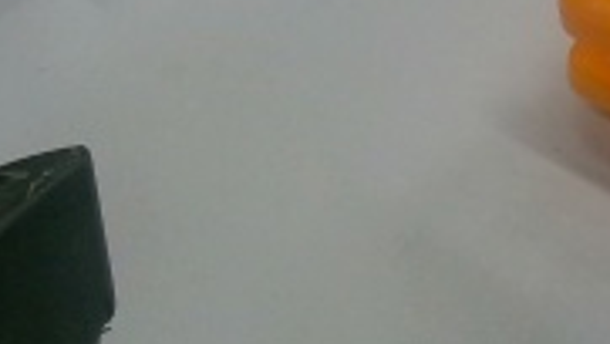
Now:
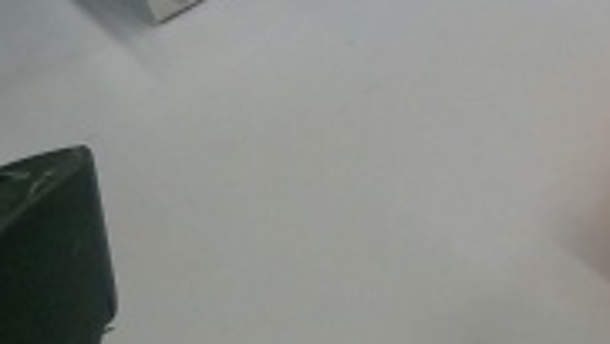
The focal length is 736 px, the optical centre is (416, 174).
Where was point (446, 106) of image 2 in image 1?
[393, 16]
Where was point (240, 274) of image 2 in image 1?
[195, 182]
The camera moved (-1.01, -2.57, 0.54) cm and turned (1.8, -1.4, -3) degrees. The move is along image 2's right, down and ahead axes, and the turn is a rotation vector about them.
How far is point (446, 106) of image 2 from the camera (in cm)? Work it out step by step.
In image 1: (393, 16)
Lens distortion: small
Without the rotation = (393, 16) rotated by (-1.8, 1.4, 3) degrees = (419, 40)
Parallax in y = 40 - 106 = -66 px
Pixels from centre = 40 - 174 = -134 px
Depth = (focal length * move down - pixels from centre * move ahead) / parallax = (736 * (-2.57) - (-134) * 0.54) / (-66) = (-1891.52 - (-72.36)) / (-66) = -1819.16 / (-66) = 27.6 cm
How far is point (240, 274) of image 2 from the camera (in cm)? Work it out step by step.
In image 1: (195, 182)
Lens distortion: small
Without the rotation = (195, 182) rotated by (-1.8, 1.4, 3) degrees = (214, 194)
Parallax in y = 194 - 274 = -80 px
Pixels from centre = 194 - 174 = 20 px
Depth = (focal length * move down - pixels from centre * move ahead) / parallax = (736 * (-2.57) - 20 * 0.54) / (-80) = (-1891.52 - 10.8) / (-80) = -1902.32 / (-80) = 23.8 cm
